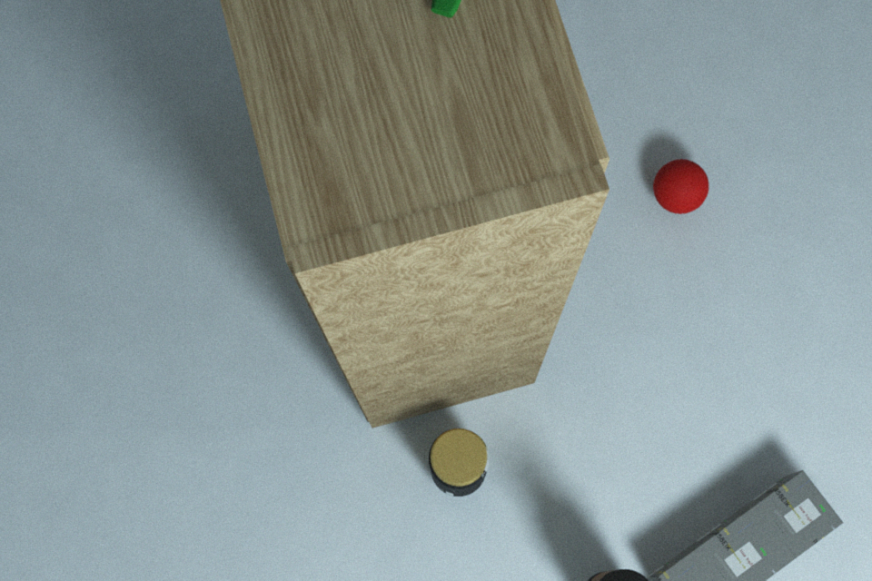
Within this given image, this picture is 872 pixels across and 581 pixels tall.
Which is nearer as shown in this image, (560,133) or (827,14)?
(560,133)

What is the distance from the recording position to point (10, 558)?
1279 millimetres

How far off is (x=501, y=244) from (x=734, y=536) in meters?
0.624

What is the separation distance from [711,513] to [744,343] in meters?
0.207

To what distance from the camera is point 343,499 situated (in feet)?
4.236

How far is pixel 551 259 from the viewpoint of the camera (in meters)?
0.806

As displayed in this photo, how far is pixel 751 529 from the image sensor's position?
1.208 meters

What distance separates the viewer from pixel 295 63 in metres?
0.712

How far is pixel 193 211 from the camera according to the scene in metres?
1.387

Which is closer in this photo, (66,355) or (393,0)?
(393,0)

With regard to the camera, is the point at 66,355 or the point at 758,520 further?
the point at 66,355

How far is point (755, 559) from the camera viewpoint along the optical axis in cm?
119.9

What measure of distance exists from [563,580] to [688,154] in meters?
0.548

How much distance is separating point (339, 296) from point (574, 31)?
0.815 meters

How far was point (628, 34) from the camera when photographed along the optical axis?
1.442 metres

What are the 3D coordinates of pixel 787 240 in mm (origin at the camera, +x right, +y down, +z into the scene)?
(434, -62, 1366)

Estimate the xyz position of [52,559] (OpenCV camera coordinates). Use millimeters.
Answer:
(-443, 311, 1278)
